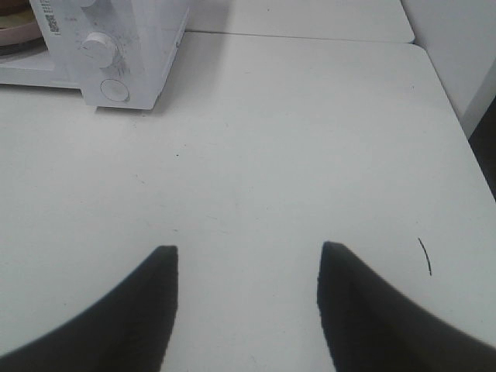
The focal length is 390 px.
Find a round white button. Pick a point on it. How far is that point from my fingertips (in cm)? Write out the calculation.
Where the fingertips would meet: pixel (248, 272), depth ≈ 12.0 cm
Round white button: pixel (112, 88), depth ≈ 50.3 cm
Forward = object depth - fingertip depth = 50.3 - 12.0 = 38.3 cm
Right of the fingertips ≈ -17.5 cm
Down from the fingertips ≈ -13.8 cm
Straight-line distance = sqrt(forward^2 + right^2 + down^2) = sqrt(38.3^2 + (-17.5)^2 + (-13.8)^2) = 44.3 cm
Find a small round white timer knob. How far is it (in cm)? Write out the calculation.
Pixel: (98, 46)
Edge pixels: (90, 59), (111, 38)
Size in the image = sqrt((111 - 90)^2 + (59 - 38)^2) = 30 px
Real size ≈ 3.4 cm
Depth = focal length * real size / size in the image = 390 * 3.4 / 30 = 44.2 cm
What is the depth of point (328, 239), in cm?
42.1
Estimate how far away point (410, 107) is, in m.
0.571
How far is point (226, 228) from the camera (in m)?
0.427
